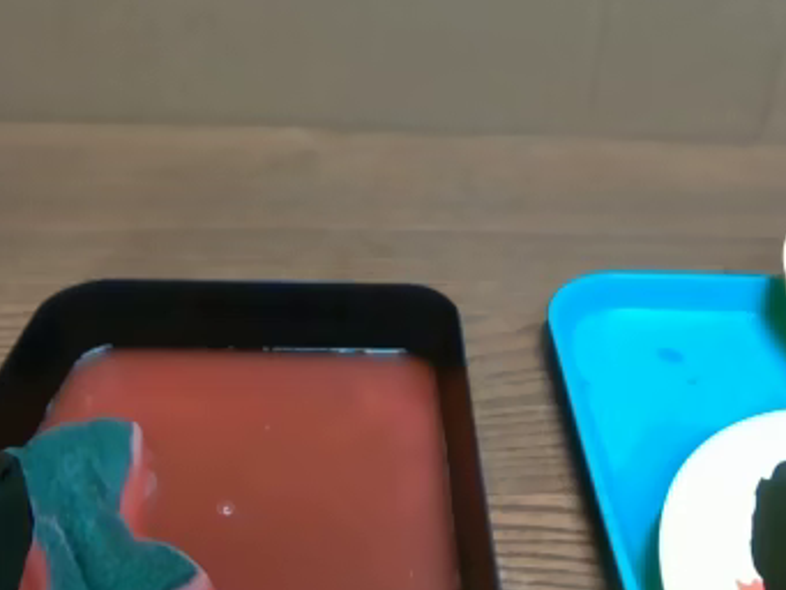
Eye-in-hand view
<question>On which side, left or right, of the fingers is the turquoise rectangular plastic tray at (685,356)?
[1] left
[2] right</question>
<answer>[2] right</answer>
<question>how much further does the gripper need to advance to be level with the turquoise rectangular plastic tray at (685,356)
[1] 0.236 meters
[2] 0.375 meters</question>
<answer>[1] 0.236 meters</answer>
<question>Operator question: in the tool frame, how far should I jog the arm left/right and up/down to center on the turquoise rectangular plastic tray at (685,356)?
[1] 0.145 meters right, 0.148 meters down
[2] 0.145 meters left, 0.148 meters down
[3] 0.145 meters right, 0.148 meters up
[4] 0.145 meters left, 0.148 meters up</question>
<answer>[1] 0.145 meters right, 0.148 meters down</answer>
